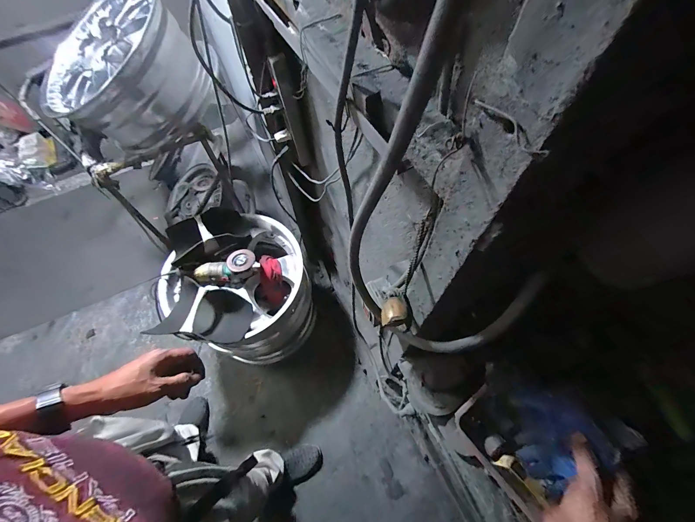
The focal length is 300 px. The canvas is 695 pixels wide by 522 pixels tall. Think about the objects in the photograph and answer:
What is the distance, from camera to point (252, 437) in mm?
1120

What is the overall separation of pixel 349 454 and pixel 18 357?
4.696 ft

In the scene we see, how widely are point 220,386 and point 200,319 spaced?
436 mm

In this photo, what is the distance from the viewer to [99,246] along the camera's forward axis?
60.65 inches

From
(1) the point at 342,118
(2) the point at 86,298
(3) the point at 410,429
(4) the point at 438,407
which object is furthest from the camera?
(2) the point at 86,298

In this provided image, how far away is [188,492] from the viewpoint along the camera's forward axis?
47.4 centimetres

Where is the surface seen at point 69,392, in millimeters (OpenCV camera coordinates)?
(-337, 159, 360)

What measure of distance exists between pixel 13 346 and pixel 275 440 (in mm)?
1196

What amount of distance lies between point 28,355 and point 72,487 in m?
1.54

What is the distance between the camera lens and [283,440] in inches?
43.85

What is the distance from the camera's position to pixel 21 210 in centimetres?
154.9

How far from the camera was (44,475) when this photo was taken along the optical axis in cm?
22.9

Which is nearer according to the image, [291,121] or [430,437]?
[291,121]

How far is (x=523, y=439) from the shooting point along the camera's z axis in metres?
0.48

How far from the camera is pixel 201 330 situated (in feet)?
2.94

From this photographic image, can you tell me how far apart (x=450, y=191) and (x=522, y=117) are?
91mm

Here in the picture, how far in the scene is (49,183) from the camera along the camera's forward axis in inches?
63.42

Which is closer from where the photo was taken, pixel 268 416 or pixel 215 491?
pixel 215 491

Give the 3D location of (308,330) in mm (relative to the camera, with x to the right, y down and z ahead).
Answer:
(-166, 296, 1268)

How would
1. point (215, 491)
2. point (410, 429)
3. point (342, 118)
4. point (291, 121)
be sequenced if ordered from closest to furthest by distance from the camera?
point (342, 118) → point (215, 491) → point (291, 121) → point (410, 429)

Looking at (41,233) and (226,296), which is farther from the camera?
(41,233)

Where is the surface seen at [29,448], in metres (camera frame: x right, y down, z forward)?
(-0.256, 0.151, 0.240)

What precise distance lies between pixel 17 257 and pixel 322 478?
71.72 inches
